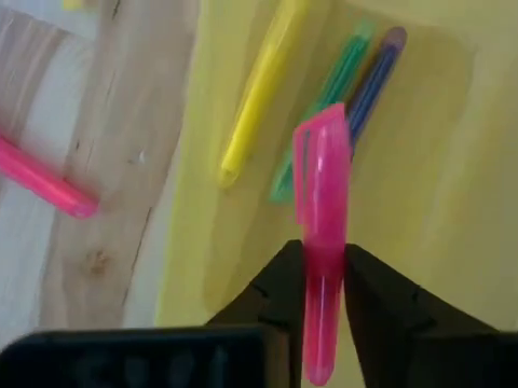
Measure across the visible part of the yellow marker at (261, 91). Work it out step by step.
Physical span ≈ 1.1 cm
Opposite edges: (247, 86), (272, 96)
Apparent span = √((272 - 247)² + (96 - 86)²) = 27 px
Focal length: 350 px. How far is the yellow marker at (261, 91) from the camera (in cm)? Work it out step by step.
Depth = focal length × physical span / apparent span = 350 × 1.1 / 27 = 14.3 cm
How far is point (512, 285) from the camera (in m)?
0.201
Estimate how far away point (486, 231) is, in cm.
18.8
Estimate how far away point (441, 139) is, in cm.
17.0
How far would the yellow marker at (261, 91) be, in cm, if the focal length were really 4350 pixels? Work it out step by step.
Depth = focal length × physical span / apparent span = 4350 × 1.1 / 27 = 177.2 cm
